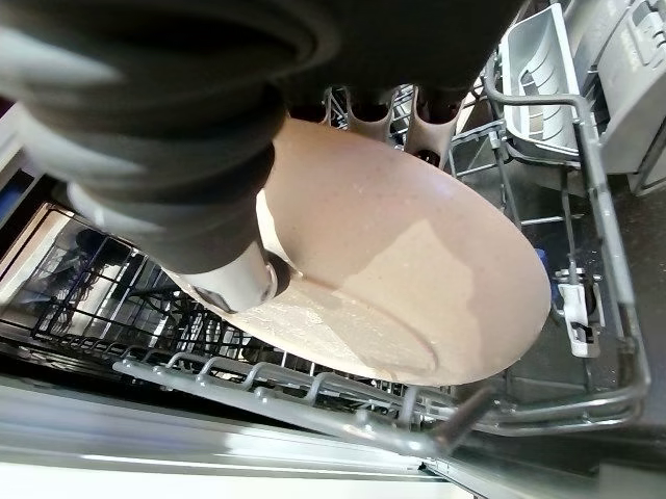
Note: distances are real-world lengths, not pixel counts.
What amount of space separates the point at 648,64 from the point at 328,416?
0.259m

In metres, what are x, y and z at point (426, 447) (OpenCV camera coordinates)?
(0.027, 0.045, 0.082)

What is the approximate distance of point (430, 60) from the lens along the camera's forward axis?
74 mm

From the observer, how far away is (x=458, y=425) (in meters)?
0.087

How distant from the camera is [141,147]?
4.4 centimetres

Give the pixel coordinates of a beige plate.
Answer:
(417, 270)

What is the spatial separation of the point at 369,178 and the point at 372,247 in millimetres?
21

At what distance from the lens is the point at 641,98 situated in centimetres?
18.8

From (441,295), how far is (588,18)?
0.302 meters

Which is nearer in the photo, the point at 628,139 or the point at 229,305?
the point at 229,305

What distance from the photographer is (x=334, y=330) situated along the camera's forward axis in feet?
0.527

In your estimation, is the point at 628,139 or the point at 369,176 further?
the point at 628,139

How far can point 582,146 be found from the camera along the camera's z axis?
157 mm

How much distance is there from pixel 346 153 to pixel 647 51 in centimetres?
22.5

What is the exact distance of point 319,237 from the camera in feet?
0.337

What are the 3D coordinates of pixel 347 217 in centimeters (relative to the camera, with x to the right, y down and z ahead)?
(0.9, -1.4, 9.7)

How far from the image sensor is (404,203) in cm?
9.1

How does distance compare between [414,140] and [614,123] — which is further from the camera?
[614,123]
